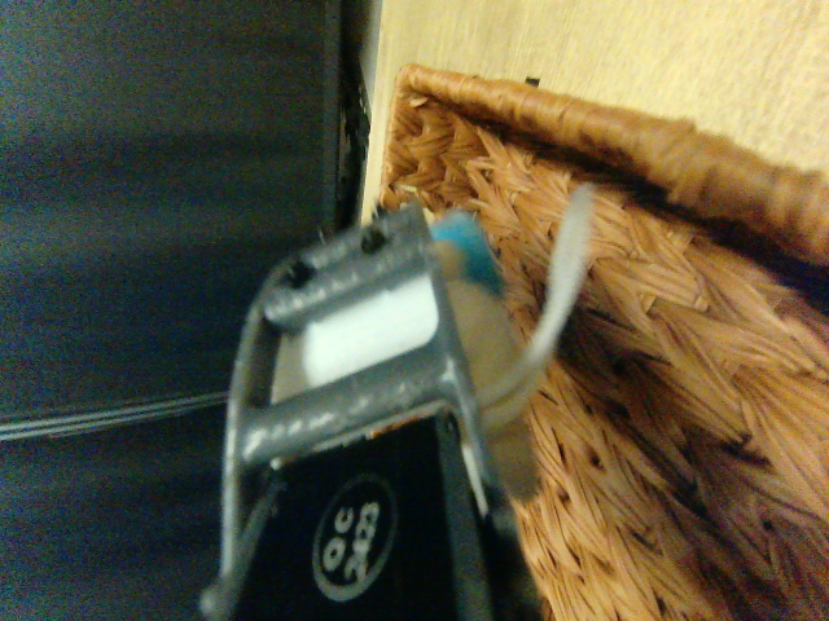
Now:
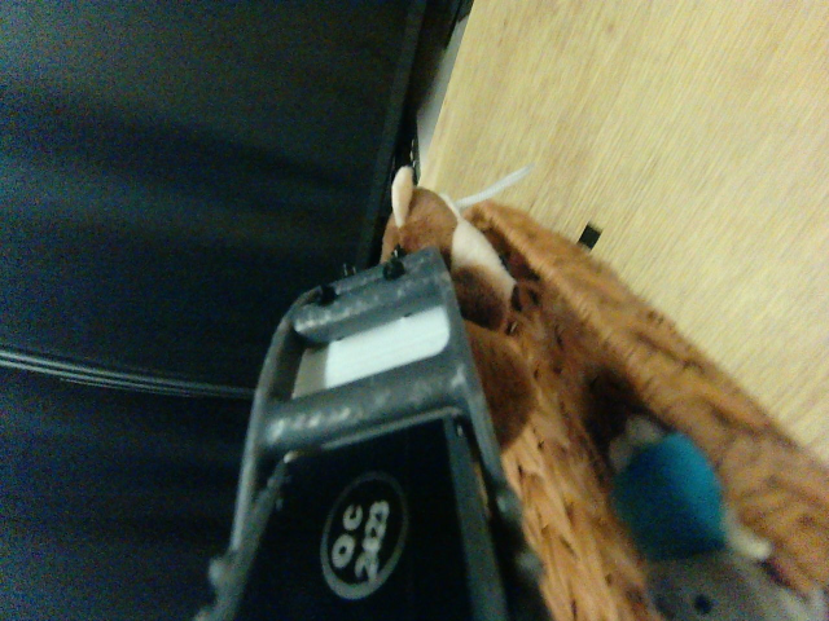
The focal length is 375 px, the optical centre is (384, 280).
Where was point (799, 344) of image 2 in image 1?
[740, 90]
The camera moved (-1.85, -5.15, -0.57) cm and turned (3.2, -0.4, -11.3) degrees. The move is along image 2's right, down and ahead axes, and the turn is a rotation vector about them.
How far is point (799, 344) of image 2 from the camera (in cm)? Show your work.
In image 1: (740, 90)
Lens distortion: too large to triangulate
Estimated depth ≈ 11.8 cm
